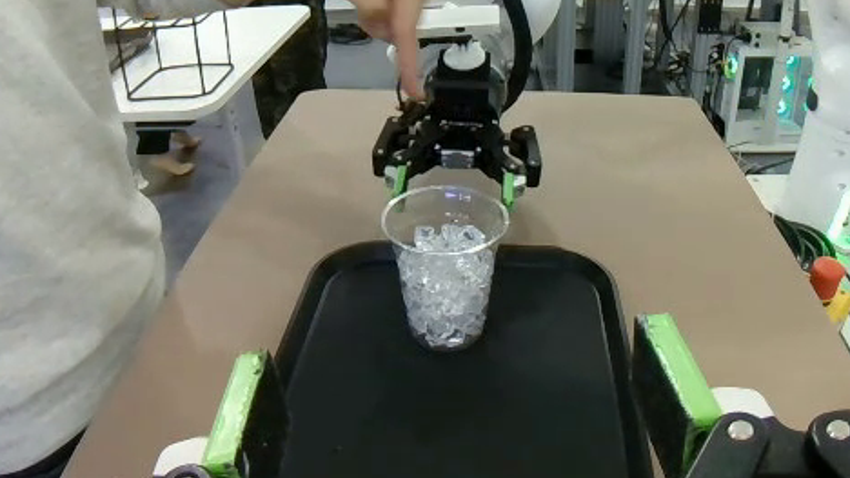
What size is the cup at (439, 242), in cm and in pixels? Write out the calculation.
Real span ≈ 12.1 cm
Endpoints: (416, 337), (454, 185)
Span in pixels = √((454 - 416)² + (337 - 185)²) = 157 px
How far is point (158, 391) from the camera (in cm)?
44.2
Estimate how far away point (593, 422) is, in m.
0.43
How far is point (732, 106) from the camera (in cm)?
255.5
